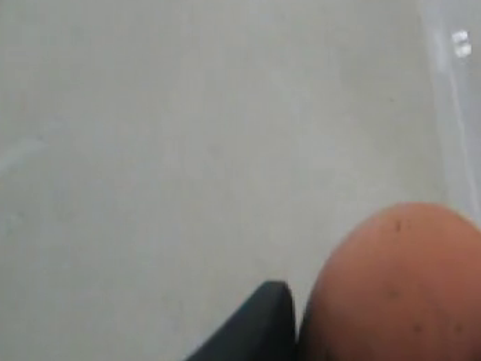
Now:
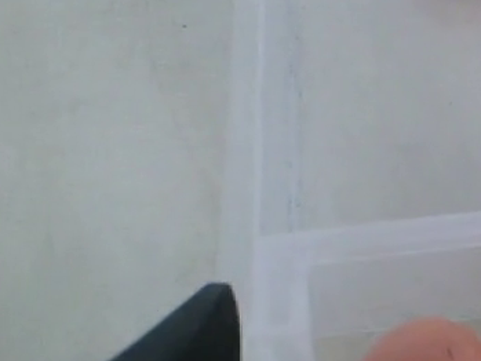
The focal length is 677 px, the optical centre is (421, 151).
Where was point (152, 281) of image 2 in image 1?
hidden
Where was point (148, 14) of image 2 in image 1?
[362, 101]
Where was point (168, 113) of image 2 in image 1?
[396, 176]
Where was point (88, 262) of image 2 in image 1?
hidden
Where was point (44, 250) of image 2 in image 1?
hidden
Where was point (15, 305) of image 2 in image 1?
hidden
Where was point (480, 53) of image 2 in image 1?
out of view
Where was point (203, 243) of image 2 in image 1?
hidden
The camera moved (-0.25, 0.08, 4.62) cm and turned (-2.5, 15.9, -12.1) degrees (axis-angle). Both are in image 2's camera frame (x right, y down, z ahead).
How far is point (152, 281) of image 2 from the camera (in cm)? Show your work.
Same point in image 1: hidden, so can't triangulate
Depth ~ 23.3 cm
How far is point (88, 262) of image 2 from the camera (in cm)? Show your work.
Same point in image 1: hidden, so can't triangulate
Depth ~ 23.8 cm
